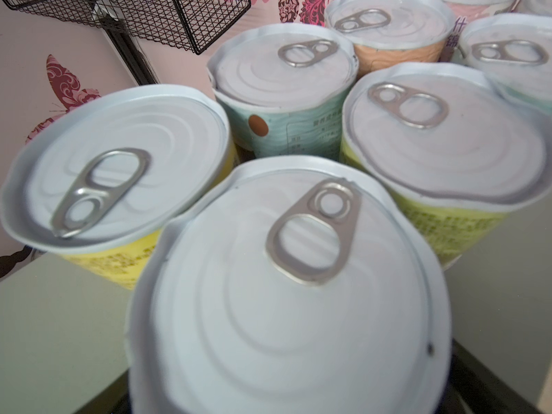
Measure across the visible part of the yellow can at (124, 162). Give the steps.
Real size ≈ 7.4 cm
Edges: (49, 252), (188, 87)
Size in pixels = sqrt((188 - 49)^2 + (252 - 87)^2) = 216 px
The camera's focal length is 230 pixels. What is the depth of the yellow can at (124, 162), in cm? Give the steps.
Distance from the camera = focal length * real size / size in pixels = 230 * 7.4 / 216 = 7.9 cm
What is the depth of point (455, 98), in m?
0.096
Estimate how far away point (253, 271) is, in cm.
6.0
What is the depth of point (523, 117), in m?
0.089
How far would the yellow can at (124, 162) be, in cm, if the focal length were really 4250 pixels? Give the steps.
Distance from the camera = focal length * real size / size in pixels = 4250 * 7.4 / 216 = 145.6 cm
